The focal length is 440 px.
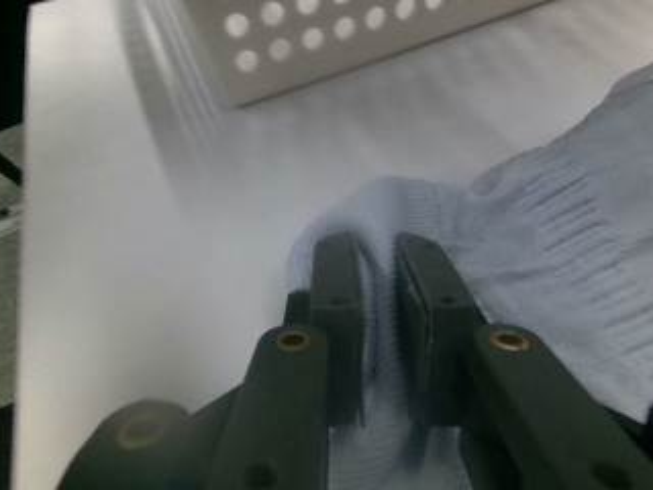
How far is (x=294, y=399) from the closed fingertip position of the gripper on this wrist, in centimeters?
5.7

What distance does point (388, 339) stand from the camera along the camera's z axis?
0.094 m

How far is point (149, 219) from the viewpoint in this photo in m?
0.175

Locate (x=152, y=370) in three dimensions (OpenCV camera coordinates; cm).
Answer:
(-5.4, 3.9, 13.7)

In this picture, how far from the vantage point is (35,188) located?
0.195 meters

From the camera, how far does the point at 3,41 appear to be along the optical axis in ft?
3.734

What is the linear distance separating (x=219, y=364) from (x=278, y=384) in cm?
8.0

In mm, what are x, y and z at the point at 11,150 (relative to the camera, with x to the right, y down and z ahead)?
(-1003, -302, 1415)

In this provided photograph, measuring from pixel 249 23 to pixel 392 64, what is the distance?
71 mm

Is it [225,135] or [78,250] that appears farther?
[225,135]

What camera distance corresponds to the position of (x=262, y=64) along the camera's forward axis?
19.1 cm

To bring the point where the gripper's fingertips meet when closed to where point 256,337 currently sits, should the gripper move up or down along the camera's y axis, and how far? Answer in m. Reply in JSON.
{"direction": "down", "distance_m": 0.021}

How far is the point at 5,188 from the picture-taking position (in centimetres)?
134.5

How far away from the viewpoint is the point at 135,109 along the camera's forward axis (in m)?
0.219

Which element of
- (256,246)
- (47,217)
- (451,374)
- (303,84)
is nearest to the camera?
(451,374)

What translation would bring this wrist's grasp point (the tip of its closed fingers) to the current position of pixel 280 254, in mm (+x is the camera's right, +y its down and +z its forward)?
(-27, -5, 43)

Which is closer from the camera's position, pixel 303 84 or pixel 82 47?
pixel 303 84

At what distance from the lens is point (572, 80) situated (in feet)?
0.614

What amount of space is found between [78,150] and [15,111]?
135.9cm

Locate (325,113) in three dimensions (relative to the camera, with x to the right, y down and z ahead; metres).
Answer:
(0.000, -0.058, 0.197)

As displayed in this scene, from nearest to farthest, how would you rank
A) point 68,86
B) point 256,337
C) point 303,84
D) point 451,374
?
point 451,374, point 256,337, point 303,84, point 68,86

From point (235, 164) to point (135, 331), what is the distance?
78mm

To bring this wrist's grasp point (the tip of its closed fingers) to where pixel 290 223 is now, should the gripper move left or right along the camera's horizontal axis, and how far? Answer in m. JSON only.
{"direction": "left", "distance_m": 0.024}

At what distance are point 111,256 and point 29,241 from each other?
3.9cm

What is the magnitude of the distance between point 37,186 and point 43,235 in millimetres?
32

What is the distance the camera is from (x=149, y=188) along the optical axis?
184 mm

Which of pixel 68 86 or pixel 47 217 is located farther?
pixel 68 86
